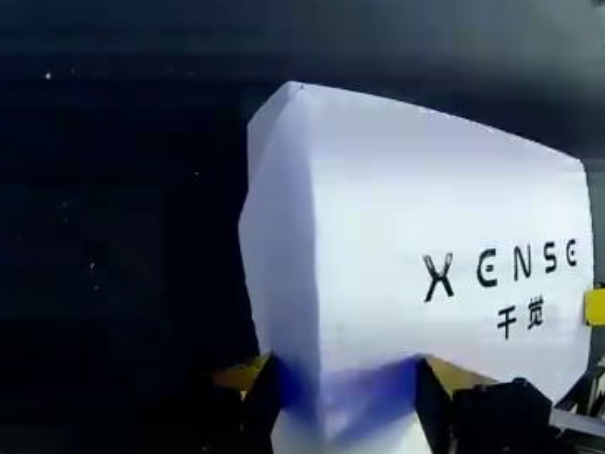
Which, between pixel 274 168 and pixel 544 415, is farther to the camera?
pixel 274 168

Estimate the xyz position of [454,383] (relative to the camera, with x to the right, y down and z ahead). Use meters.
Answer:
(0.040, 0.043, 0.081)

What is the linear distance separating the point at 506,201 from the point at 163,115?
13.5 centimetres

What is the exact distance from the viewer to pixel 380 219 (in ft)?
0.321

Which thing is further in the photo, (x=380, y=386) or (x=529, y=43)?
(x=529, y=43)

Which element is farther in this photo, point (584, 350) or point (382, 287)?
point (584, 350)

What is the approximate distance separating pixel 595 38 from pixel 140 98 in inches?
26.62

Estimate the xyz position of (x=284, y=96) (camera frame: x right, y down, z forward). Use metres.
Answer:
(-0.006, -0.037, 0.096)

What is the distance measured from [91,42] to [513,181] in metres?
0.177

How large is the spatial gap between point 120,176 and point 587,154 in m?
0.393

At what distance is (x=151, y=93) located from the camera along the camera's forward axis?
4.40 inches

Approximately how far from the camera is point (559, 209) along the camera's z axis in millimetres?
143

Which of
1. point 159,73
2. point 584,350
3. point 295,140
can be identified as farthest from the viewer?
point 584,350

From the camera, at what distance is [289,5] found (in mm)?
136

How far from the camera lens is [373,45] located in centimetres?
15.4

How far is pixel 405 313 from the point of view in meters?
0.100

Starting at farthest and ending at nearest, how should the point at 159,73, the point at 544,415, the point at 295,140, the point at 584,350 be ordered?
1. the point at 584,350
2. the point at 159,73
3. the point at 295,140
4. the point at 544,415

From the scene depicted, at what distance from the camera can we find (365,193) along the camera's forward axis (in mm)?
96

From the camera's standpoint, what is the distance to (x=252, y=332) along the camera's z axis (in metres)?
0.122

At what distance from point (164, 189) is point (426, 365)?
0.334ft

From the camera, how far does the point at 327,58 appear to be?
5.61 inches

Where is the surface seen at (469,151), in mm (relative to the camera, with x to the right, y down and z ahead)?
(60, -28, 115)

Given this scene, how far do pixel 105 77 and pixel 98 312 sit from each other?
8.1cm
